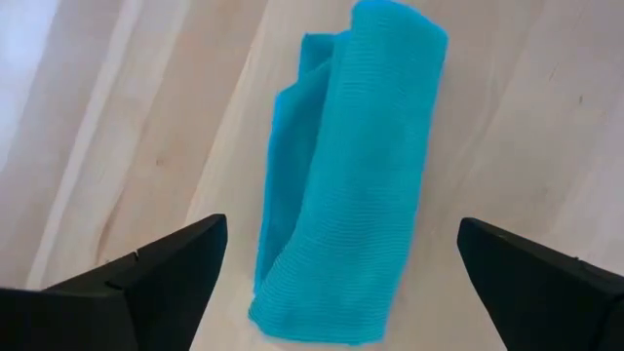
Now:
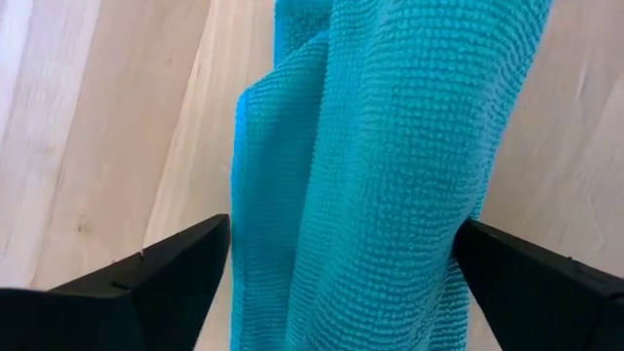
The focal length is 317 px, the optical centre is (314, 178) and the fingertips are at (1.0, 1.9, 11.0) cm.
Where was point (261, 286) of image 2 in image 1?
[280, 220]
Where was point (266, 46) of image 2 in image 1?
[294, 63]
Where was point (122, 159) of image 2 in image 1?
[192, 119]
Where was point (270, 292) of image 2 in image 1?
[285, 224]
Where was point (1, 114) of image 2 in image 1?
[110, 78]
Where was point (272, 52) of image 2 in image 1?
[297, 70]
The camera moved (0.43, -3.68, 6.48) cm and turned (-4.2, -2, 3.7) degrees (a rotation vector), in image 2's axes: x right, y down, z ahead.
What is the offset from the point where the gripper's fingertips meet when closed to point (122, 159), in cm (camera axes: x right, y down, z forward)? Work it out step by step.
In image 1: (192, 119)
Lens distortion: small
With the camera's turn undone = (192, 119) rotated by (4.2, 2, -3.7) degrees = (198, 103)
Shift in x = 198 − 122 = 76 px
Pixels from centre = 198 − 314 = -116 px
Depth = (focal length × move right − pixels from centre × move ahead) / shift = (317 × 0.43 − (-116) × 6.48) / 76 = (136.31 − (-751.68)) / 76 = 887.99 / 76 = 11.7 cm
Right of the camera = (x − centre x) × depth / focal length = (122 − 314) × 11.7 / 317 = -7.1 cm
Down from the camera = (y − centre y) × depth / focal length = (159 − 178) × 11.7 / 317 = -0.7 cm
Offset = (right, down, depth) − fingertips = (-7.1, -0.7, 11.7) − (1.0, 1.9, 11.0) = (-8.1, -2.6, 0.7) cm
Would the fingertips close on that exact spot? no
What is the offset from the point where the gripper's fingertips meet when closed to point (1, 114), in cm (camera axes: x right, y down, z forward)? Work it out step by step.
In image 1: (110, 78)
Lens distortion: small
With the camera's turn undone = (110, 78) rotated by (4.2, 2, -3.7) degrees = (114, 68)
Shift in x = 114 − 1 = 113 px
Pixels from centre = 114 − 314 = -200 px
Depth = (focal length × move right − pixels from centre × move ahead) / shift = (317 × 0.43 − (-200) × 6.48) / 113 = (136.31 − (-1296)) / 113 = 1432.31 / 113 = 12.7 cm
Right of the camera ≈ -12.7 cm
Down from the camera ≈ -2.6 cm
Offset = (right, down, depth) − fingertips = (-12.7, -2.6, 12.7) − (1.0, 1.9, 11.0) = (-13.7, -4.5, 1.7) cm
Would the fingertips close on that exact spot? no
